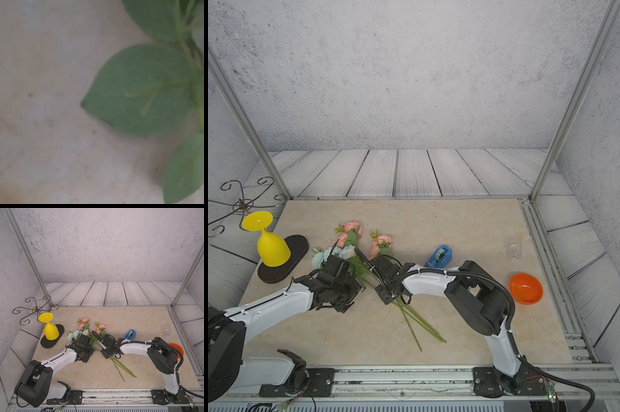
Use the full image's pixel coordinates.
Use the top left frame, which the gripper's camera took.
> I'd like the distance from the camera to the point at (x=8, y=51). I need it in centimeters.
It's roughly 8 centimeters from the lens.
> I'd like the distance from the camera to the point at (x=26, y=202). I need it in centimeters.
It's roughly 8 centimeters from the lens.
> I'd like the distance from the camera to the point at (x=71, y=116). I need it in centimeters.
It's roughly 8 centimeters from the lens.
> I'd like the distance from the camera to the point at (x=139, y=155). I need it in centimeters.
It's roughly 9 centimeters from the lens.
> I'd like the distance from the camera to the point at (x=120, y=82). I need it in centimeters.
It's roughly 9 centimeters from the lens.
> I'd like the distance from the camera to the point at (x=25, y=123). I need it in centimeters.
It's roughly 8 centimeters from the lens.
